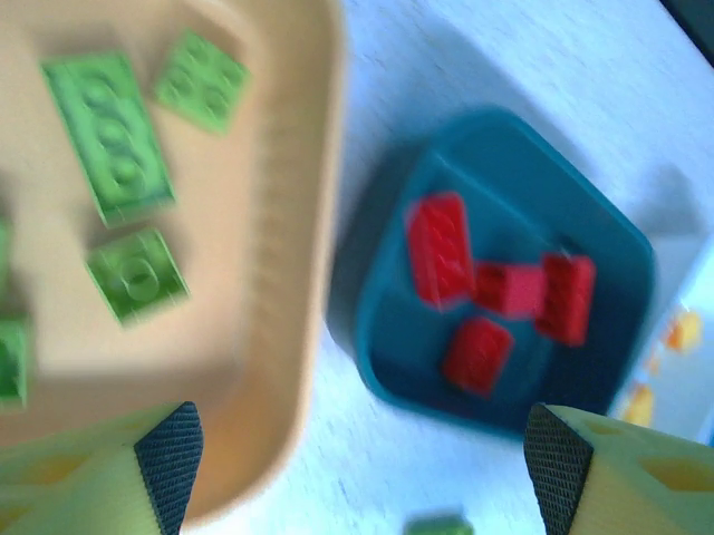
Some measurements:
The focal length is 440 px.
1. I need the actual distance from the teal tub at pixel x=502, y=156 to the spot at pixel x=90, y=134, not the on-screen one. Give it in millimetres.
217 millimetres.
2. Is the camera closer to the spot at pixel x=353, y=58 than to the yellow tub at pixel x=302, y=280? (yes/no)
No.
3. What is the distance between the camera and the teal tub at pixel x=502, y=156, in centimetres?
26.4 centimetres.
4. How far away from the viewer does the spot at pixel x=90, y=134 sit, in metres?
0.176 metres.
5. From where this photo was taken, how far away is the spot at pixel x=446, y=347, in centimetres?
31.2 centimetres.
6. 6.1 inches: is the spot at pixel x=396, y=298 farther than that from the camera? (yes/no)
Yes.
